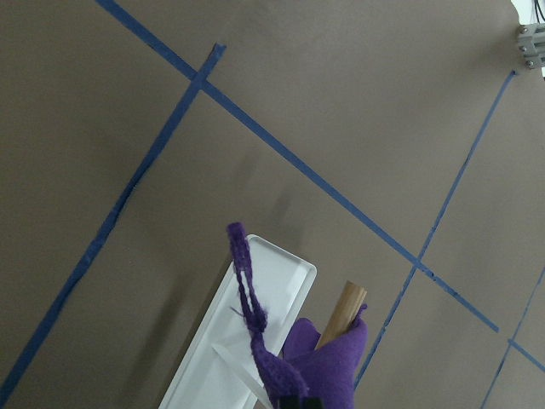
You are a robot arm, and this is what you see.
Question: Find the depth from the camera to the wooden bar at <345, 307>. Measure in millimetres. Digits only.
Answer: 319

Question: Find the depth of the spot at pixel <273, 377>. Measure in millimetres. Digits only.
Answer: 213

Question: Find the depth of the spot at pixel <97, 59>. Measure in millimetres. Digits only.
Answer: 311

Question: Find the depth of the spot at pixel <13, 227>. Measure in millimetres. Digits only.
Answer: 301

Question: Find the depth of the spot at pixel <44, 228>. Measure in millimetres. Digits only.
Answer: 313

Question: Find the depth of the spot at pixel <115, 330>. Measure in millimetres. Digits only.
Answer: 357

